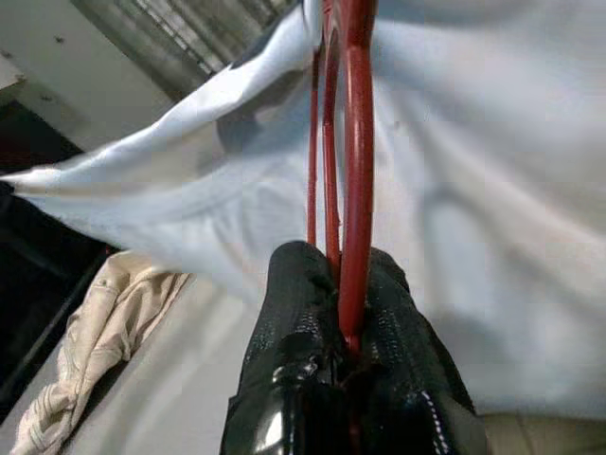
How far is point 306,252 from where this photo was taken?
81 millimetres

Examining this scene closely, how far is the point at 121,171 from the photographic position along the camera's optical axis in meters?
0.23

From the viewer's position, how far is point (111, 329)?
55.8cm

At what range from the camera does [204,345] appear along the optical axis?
0.42 meters

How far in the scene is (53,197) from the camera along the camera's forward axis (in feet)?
0.84

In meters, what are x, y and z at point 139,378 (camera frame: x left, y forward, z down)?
(0.208, 0.485, 0.192)

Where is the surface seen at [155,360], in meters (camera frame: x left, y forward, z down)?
(0.187, 0.484, 0.169)

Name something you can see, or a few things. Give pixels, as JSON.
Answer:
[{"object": "red wire", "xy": [355, 171]}, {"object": "pale garment", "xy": [473, 190]}]

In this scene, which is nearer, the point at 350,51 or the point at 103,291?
the point at 350,51

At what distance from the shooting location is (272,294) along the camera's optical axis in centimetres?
7.0

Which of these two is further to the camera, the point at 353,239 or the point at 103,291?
the point at 103,291

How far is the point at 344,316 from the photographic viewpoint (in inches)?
2.55

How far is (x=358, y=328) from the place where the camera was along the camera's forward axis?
6.4 centimetres

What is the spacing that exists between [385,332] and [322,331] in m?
0.01

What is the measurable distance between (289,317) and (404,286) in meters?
0.03

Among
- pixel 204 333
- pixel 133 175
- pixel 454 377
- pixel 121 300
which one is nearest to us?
pixel 454 377

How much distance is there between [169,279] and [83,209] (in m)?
0.37

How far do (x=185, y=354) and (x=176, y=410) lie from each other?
7.5cm
